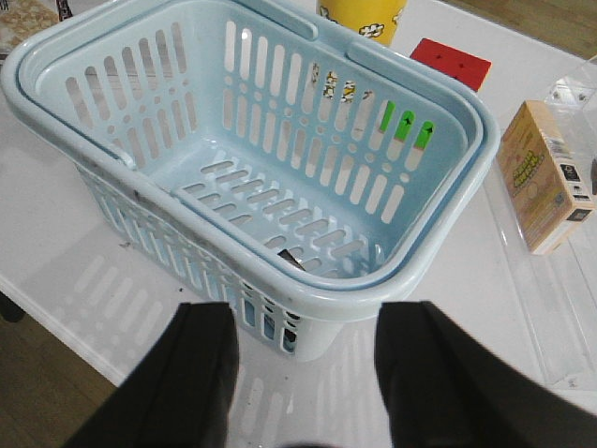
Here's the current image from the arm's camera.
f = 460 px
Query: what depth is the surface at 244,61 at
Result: 17.6 inches
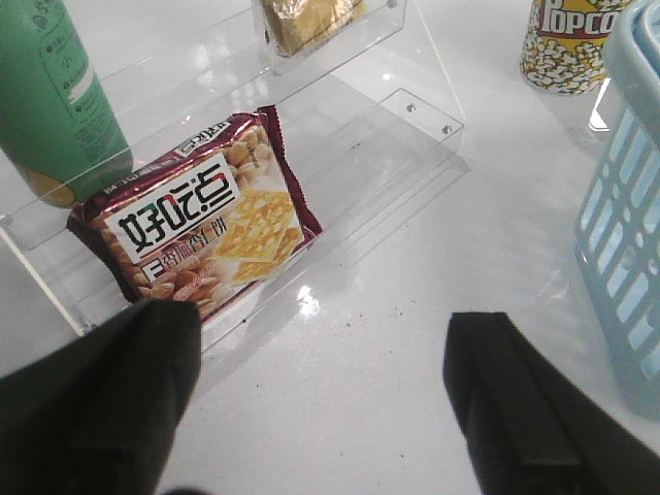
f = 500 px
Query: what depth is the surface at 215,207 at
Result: 12.9 inches
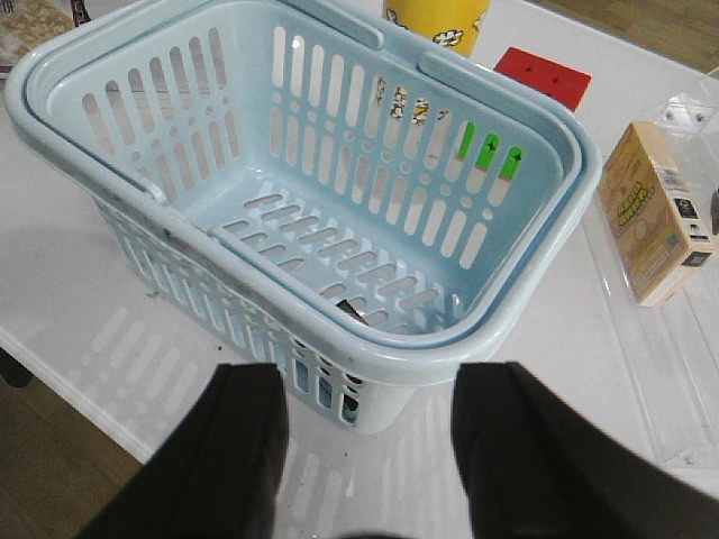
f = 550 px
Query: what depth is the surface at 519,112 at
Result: 14.2 inches
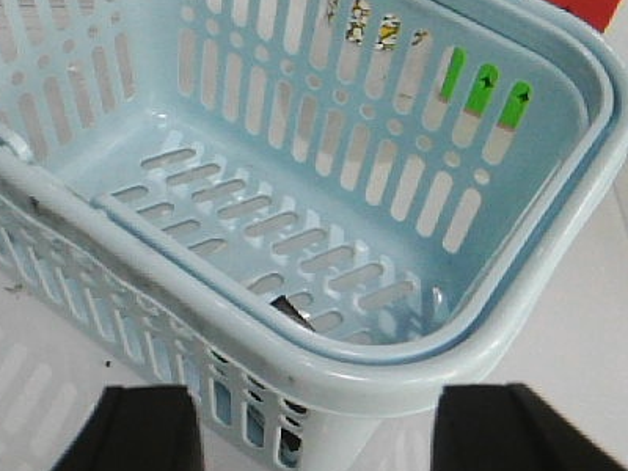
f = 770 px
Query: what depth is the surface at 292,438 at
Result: 13.7 inches
